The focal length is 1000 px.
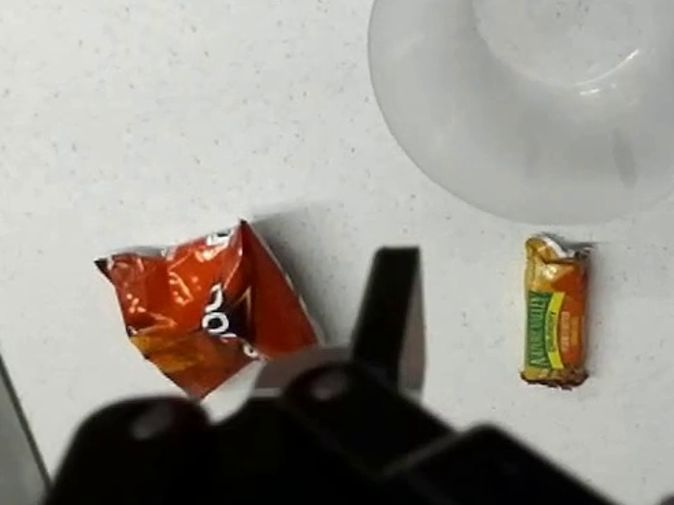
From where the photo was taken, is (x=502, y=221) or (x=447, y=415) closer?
(x=502, y=221)

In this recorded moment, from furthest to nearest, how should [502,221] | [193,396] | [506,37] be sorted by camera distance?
[193,396], [502,221], [506,37]

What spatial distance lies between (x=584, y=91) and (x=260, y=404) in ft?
1.62

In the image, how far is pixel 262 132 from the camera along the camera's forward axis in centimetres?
64.6

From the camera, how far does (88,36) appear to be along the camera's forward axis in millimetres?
634

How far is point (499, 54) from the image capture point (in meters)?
0.58

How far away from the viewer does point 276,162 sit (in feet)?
2.15

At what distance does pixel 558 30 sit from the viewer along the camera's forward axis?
0.56 metres

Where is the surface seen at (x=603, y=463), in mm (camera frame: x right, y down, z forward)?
(199, 158, 742)

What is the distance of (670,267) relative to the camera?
0.64 metres

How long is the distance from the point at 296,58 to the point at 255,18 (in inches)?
1.31

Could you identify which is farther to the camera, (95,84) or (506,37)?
(95,84)

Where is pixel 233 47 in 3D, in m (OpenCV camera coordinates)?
(-0.061, -0.125, 0.618)

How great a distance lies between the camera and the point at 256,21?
0.61 m

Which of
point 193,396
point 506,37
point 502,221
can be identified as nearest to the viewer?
point 506,37

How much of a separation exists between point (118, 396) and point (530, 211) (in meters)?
0.38

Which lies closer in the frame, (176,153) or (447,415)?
(176,153)

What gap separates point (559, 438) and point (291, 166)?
285 millimetres

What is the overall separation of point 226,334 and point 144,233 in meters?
0.09

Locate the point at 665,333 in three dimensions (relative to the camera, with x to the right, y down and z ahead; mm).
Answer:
(224, 56, 667)

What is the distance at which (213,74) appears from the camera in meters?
0.63

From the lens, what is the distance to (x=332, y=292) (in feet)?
2.30

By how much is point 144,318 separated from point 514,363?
25.3 cm
